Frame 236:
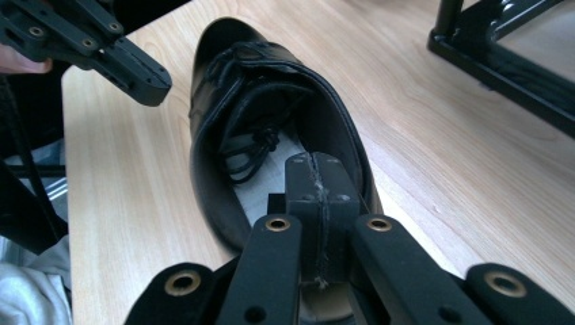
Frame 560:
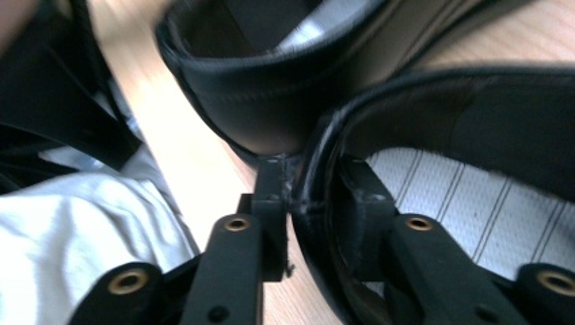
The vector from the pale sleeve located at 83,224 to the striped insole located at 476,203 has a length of 28.1cm.
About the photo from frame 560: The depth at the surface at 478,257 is 12.8cm.
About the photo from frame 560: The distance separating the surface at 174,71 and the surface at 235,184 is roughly 10.4cm.
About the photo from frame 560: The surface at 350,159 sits 9.8cm from the camera.
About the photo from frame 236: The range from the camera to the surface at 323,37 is 30.5cm.
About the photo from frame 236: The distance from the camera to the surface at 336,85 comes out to 26.5cm.
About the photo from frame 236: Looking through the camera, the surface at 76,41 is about 16.1cm away.
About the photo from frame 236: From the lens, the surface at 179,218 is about 23.3cm away.
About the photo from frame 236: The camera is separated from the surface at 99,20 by 17.3cm.
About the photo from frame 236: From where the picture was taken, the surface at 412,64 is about 25.6cm away.
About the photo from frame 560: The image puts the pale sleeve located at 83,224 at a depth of 24.4cm.
